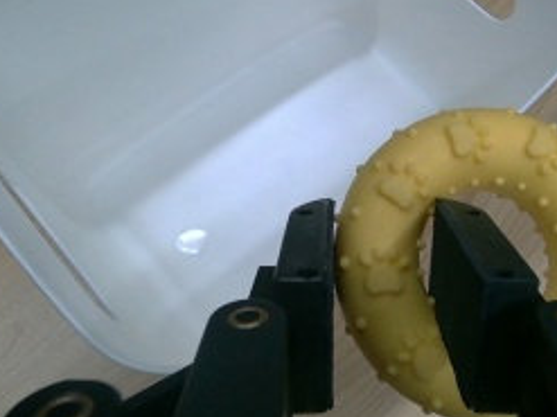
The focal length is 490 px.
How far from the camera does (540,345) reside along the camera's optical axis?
0.064 meters

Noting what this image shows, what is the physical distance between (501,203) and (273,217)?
6.17 inches

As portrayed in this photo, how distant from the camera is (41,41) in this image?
242 millimetres

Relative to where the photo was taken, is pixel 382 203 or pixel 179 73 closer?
pixel 382 203

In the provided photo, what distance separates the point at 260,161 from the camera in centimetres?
32.6

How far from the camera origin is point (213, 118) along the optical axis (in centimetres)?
33.4

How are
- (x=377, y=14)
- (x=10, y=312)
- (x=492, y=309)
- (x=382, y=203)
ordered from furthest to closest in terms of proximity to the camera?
(x=377, y=14) → (x=10, y=312) → (x=382, y=203) → (x=492, y=309)

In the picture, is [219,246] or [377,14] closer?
[219,246]

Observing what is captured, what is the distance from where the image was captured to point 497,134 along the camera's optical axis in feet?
0.282

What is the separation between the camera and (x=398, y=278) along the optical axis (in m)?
0.091

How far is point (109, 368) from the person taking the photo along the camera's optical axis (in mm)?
285

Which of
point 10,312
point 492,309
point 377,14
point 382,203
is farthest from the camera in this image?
point 377,14

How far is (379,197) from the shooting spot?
0.300 ft

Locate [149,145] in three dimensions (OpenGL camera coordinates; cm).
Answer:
(-8.1, 4.0, -32.5)

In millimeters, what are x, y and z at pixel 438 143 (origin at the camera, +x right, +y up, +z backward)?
(30, 12, -89)

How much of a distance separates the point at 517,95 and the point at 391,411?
20.1 centimetres

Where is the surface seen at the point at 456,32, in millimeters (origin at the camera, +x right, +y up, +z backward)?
(111, 110, -294)

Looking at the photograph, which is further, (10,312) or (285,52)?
(285,52)

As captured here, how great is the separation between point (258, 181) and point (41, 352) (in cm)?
15.7

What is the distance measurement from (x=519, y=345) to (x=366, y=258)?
3.1cm

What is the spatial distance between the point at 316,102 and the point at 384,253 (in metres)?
0.265

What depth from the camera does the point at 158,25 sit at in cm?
28.1

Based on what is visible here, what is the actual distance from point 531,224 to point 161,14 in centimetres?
26.7
